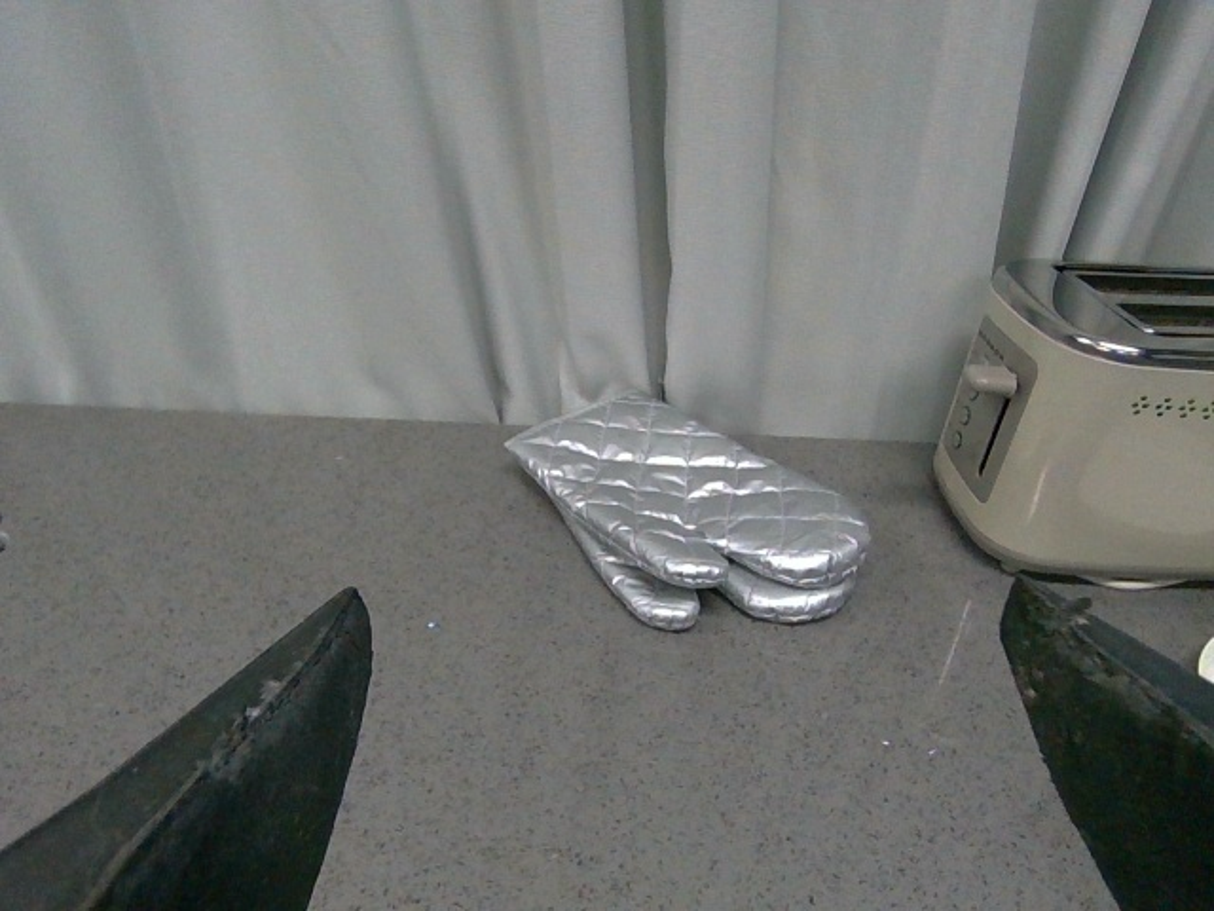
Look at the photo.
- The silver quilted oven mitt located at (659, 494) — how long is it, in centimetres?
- ~28.1 centimetres
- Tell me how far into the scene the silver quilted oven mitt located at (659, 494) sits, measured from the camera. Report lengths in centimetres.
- ~56.6 centimetres
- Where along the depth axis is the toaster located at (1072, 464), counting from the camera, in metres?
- ~0.480 metres
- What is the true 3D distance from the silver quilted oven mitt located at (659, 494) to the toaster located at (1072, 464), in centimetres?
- ~27.4 centimetres
